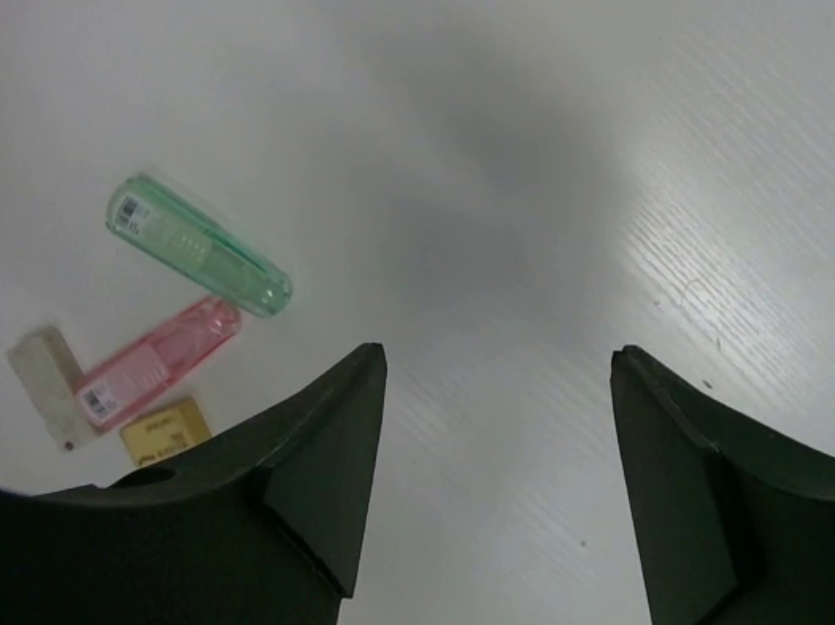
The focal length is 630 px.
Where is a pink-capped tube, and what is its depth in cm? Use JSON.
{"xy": [113, 391], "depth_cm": 27.5}
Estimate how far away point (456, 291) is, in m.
0.265
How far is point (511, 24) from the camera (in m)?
0.247
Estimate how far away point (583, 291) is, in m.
0.260
